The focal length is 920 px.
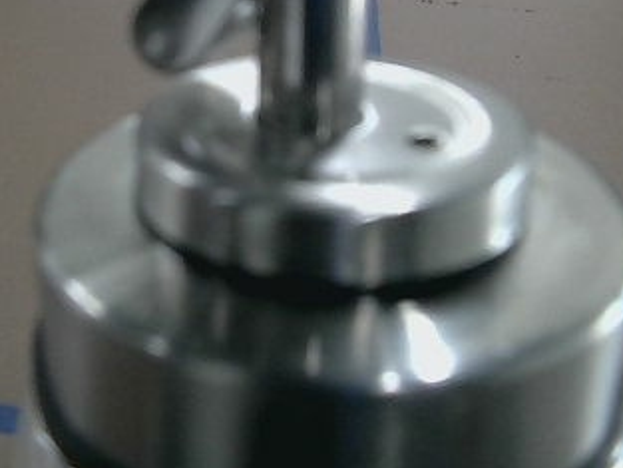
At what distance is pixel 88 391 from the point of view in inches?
6.65

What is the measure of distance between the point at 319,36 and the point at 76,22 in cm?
32.8

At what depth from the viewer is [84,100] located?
406 millimetres

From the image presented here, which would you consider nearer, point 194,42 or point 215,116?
point 194,42

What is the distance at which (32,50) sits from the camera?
0.436 meters

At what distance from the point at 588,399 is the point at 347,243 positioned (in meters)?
0.063

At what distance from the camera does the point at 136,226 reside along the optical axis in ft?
0.595

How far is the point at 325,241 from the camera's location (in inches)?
6.29

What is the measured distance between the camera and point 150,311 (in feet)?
0.531

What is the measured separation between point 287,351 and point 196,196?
0.032 m

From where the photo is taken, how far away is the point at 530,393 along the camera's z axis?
17.2cm

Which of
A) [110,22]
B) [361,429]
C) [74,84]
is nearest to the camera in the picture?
[361,429]

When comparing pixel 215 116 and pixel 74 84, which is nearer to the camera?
pixel 215 116

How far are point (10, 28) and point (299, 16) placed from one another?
0.330 metres

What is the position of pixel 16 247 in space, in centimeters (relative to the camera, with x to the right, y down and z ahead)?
(-10.6, 0.5, 32.4)

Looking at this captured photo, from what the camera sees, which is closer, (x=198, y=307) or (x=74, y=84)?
(x=198, y=307)

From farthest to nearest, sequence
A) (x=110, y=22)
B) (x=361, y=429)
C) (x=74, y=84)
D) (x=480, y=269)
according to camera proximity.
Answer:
(x=110, y=22) → (x=74, y=84) → (x=480, y=269) → (x=361, y=429)

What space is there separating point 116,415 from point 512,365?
0.231 ft

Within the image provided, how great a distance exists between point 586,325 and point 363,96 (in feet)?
0.201

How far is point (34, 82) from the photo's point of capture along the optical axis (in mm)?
413

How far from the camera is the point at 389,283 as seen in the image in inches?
6.50

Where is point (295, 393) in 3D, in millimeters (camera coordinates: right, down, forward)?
(-3, 26, 154)

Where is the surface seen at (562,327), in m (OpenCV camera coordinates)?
(0.046, 0.017, 0.180)
